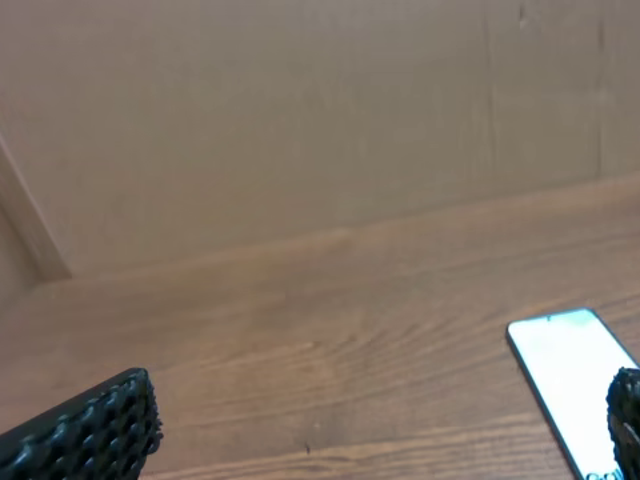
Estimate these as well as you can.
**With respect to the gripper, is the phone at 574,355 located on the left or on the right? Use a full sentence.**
To bring the tool in line with the phone at 574,355, nudge it right.

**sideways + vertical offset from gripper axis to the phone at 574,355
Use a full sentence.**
The sideways and vertical offset from the gripper's axis to the phone at 574,355 is 15.3 cm to the right and 15.0 cm down.

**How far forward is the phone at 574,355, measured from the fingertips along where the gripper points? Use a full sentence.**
The fingertips would draw level with the phone at 574,355 after a forward move of 18.5 cm.

